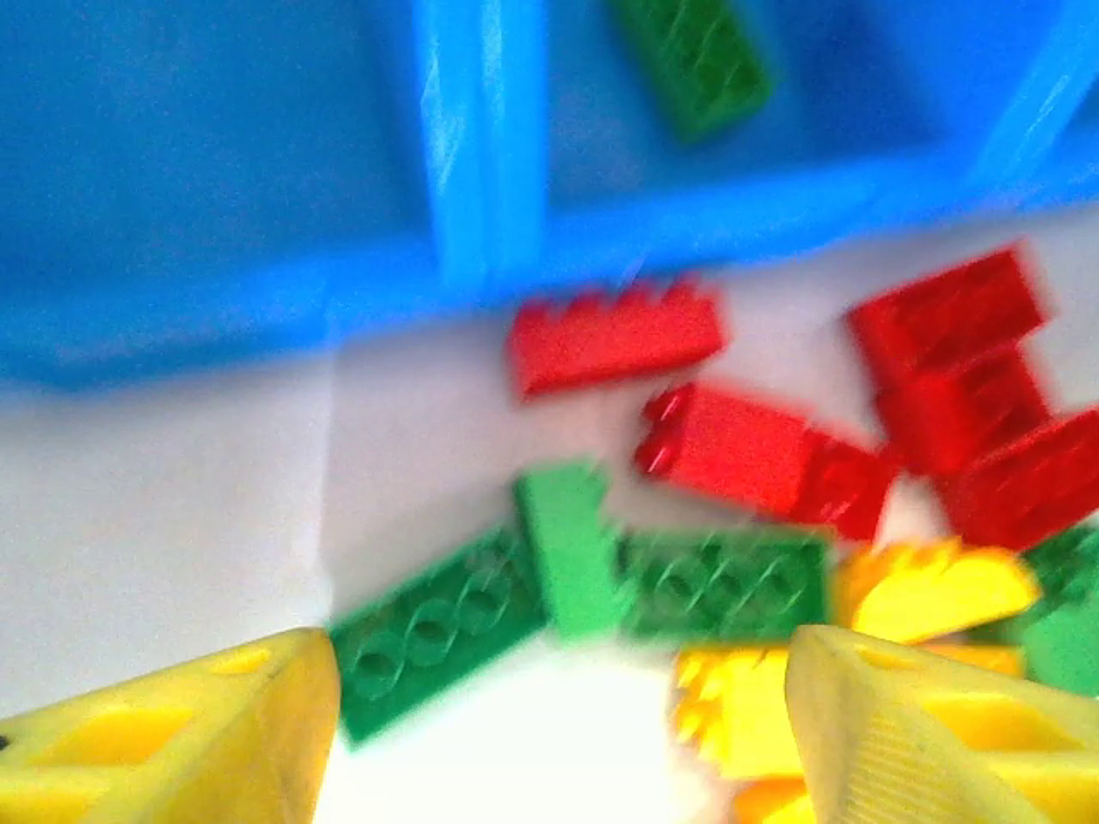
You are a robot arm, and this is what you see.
Give me the longest visible dimension of the green lego at <558, 496>.
Options: 47mm | 88mm
47mm
Let me know the depth of the green studded plastic brick at <471, 608>.
Options: 274mm | 188mm | 399mm | 582mm
188mm
